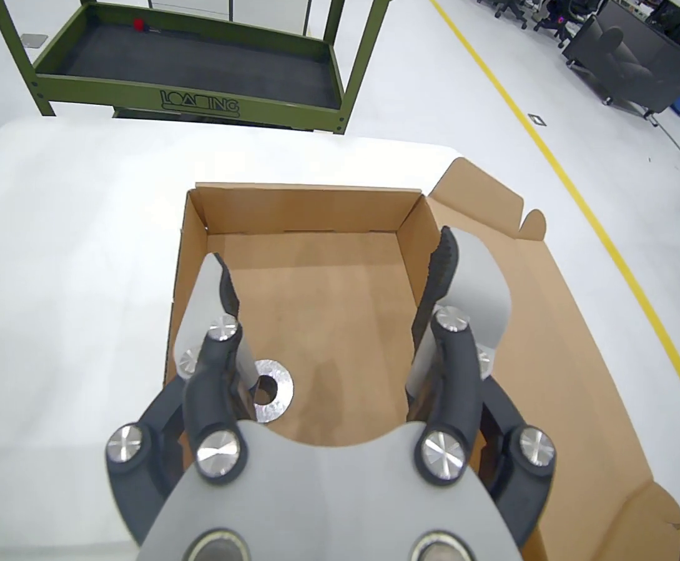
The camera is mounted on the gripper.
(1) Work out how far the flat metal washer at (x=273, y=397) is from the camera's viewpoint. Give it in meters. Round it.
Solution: About 0.21 m
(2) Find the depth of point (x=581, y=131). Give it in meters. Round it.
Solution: About 1.97 m
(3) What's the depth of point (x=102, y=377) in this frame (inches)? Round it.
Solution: About 9 in
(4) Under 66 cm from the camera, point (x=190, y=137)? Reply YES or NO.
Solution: YES
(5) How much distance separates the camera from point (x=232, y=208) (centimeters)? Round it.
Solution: About 27 cm
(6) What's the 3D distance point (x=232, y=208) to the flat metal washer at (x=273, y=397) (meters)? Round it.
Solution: About 0.16 m
